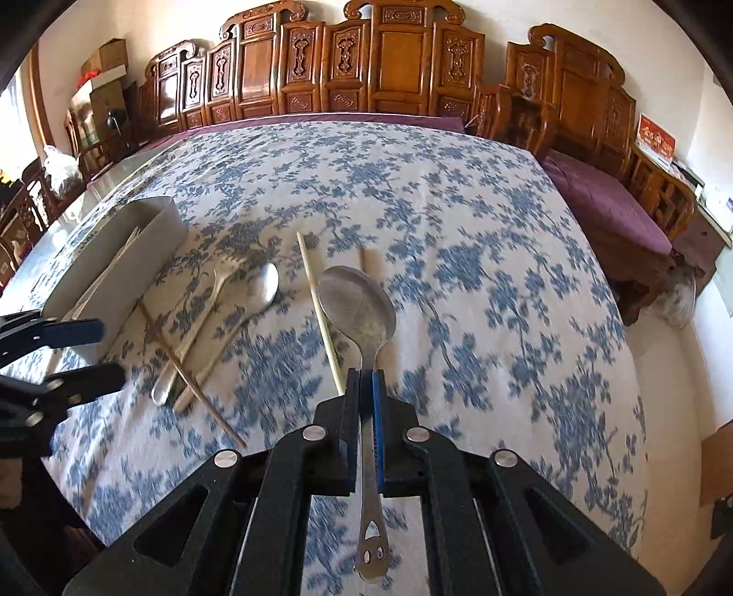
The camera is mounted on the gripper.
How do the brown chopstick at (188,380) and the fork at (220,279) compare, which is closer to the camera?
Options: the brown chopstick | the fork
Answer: the brown chopstick
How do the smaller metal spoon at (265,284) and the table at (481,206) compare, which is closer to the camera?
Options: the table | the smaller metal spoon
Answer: the smaller metal spoon
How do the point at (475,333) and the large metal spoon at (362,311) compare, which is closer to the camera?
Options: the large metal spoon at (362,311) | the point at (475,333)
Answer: the large metal spoon at (362,311)
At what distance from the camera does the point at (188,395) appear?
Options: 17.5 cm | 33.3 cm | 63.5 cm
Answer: 17.5 cm
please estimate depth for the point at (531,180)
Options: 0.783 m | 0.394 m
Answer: 0.394 m
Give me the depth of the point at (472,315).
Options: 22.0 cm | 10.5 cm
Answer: 22.0 cm
